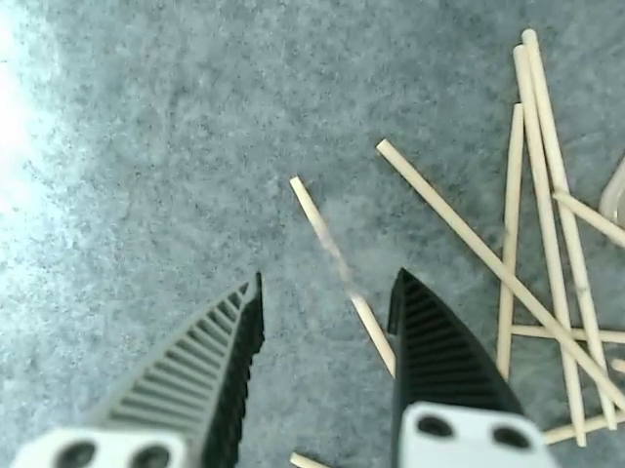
1. Quick check: how far is the surface at (360, 377) from the surface at (449, 149)? Answer in a sentence.
Measured point to point, the surface at (360, 377) and the surface at (449, 149) are 109 mm apart.
2. Quick check: how far is the tabletop located at (146, 146) from the loose chopstick located at (313, 219)? Answer in a sentence.
Measured point to point, the tabletop located at (146, 146) and the loose chopstick located at (313, 219) are 75 mm apart.
3. Quick check: how far is the surface at (421, 432) from the surface at (195, 290)? Answer in a sentence.
Measured point to point, the surface at (421, 432) and the surface at (195, 290) are 137 mm apart.
